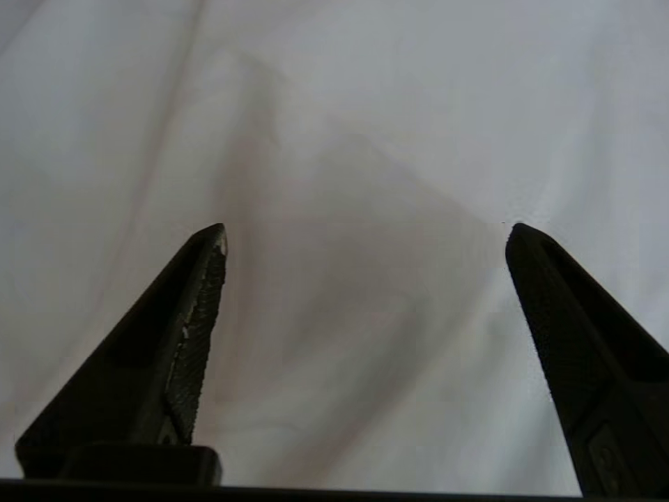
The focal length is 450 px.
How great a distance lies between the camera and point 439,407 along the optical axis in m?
0.181

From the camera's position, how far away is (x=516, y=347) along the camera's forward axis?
0.200 m

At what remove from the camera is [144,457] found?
0.059 metres

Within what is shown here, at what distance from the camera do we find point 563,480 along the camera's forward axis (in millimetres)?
197

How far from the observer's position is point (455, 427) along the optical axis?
185mm

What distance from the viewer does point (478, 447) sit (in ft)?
0.620

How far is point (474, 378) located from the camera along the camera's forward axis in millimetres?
188

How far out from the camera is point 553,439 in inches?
7.64

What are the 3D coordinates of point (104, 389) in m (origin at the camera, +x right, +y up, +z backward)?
(-0.036, -0.022, -0.071)

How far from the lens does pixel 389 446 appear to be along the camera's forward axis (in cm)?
17.6
